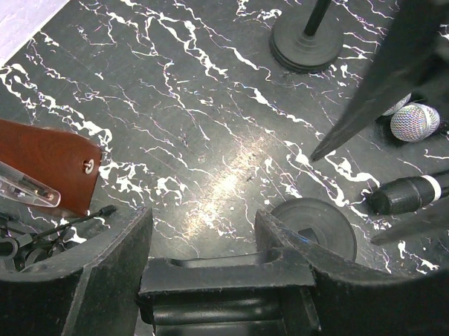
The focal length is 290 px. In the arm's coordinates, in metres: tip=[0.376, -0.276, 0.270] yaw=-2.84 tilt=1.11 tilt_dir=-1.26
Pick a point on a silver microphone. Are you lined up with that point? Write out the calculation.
Silver microphone: pixel (416, 120)
Going straight down, the gripper lands at: (205, 236)
Offset right in the image ≈ 0.272 m
Offset up in the image ≈ 0.147 m
Image right, in the arm's axes = (cos(yaw), sin(yaw)) = (cos(-2.84), sin(-2.84)) = (-0.955, -0.297)
Image up, in the arm's axes = (-sin(yaw), cos(yaw)) = (0.297, -0.955)
Move = offset right * image right + offset up * image up = 0.272 * (-0.955, -0.297) + 0.147 * (0.297, -0.955) = (-0.216, -0.221) m
Target = tip + move = (0.376, -0.276) + (-0.216, -0.221) = (0.160, -0.497) m
Distance to move = sqrt((-0.216)^2 + (-0.221)^2) = 0.309 m
Lined up (within 0.02 m)? 0.309 >= 0.02, so no
